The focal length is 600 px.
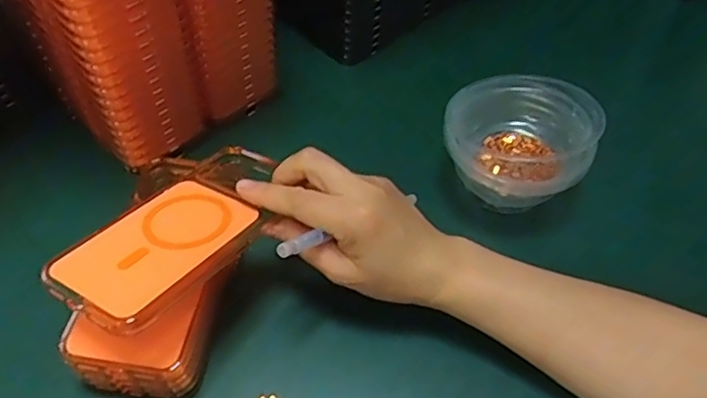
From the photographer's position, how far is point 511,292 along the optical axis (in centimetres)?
39.0

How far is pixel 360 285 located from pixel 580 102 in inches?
9.65

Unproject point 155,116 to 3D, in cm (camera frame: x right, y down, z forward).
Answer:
(-15.4, -6.4, 46.9)

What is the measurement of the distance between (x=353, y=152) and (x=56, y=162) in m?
0.302

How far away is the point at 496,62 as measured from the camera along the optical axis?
756mm

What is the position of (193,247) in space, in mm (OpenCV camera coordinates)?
(-97, 30, 366)

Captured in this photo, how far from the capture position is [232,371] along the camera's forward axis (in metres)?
0.404

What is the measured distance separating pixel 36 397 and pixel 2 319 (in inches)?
2.62

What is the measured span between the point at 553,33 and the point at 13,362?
52.8cm

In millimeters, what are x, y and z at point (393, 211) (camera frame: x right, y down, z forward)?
(25, 8, 377)

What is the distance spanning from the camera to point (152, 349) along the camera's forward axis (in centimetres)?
36.5

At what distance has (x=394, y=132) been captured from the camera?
0.612 m

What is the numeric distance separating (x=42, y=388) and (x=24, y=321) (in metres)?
0.053

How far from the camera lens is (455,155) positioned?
0.453 metres

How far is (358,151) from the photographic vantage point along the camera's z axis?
672 mm

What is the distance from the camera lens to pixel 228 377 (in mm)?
402

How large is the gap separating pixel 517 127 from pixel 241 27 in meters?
0.243

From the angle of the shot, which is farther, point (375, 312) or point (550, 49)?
point (550, 49)

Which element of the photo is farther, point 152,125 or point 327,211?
point 152,125

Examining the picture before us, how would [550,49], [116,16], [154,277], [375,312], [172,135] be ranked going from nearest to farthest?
1. [154,277]
2. [116,16]
3. [375,312]
4. [172,135]
5. [550,49]

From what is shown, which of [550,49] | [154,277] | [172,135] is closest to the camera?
[154,277]

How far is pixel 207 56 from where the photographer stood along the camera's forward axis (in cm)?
47.4

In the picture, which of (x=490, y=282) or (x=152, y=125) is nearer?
(x=490, y=282)
